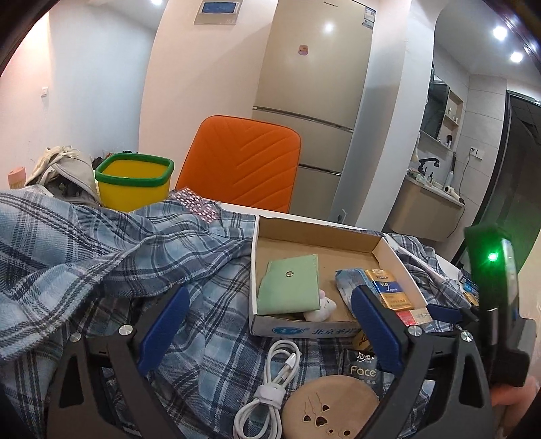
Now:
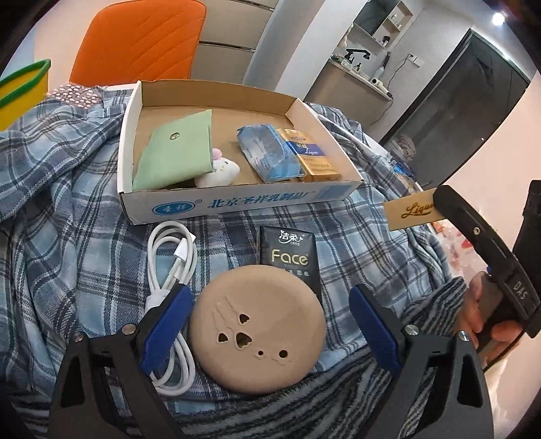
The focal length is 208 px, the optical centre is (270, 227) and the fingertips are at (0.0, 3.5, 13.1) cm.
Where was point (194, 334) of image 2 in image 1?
[285, 413]
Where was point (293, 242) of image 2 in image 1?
[367, 360]
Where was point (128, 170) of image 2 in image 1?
[255, 295]
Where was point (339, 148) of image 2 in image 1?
[414, 283]
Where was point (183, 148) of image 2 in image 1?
[296, 285]
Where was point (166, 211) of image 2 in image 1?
[281, 331]
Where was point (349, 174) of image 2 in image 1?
[420, 306]
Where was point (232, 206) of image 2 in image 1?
[328, 334]
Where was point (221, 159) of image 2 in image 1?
[324, 298]
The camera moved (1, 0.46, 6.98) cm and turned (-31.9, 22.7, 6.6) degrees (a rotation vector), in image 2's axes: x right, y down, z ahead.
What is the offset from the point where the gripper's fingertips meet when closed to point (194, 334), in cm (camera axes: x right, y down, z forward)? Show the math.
Same point in image 1: (285, 413)
Lens distortion: too large to triangulate
Depth ~ 10.0 cm
Right of the camera ~ -4.3 cm
Down from the camera ~ 6.0 cm
Offset = (right, down, depth) - fingertips = (-4.3, 6.0, 10.0) - (0.0, 3.5, 13.1) = (-4.3, 2.5, -3.1) cm
Would closing now pinch that exact spot? maybe
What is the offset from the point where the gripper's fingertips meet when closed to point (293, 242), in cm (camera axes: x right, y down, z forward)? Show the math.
Same point in image 1: (367, 360)
Lens distortion: too large to triangulate
Depth ~ 15.8 cm
Right of the camera = (x - centre x) * depth / focal length = (293 - 270) * 15.8 / 208 = 1.7 cm
Down from the camera = (y - centre y) * depth / focal length = (242 - 227) * 15.8 / 208 = 1.1 cm
Offset = (right, down, depth) - fingertips = (1.7, 1.1, 15.8) - (0.0, 3.5, 13.1) = (1.7, -2.4, 2.7) cm
Would closing now pinch that exact spot? no
